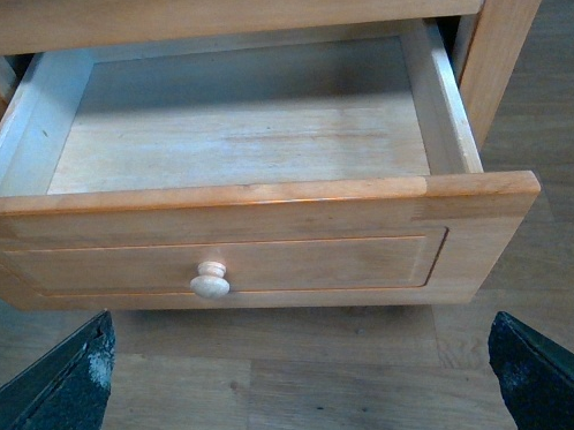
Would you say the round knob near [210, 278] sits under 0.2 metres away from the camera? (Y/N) N
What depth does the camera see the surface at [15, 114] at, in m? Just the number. 0.353
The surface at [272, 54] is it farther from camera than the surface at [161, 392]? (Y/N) N
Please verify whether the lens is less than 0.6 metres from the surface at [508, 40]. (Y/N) Y
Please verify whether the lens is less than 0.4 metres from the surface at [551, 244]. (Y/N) N
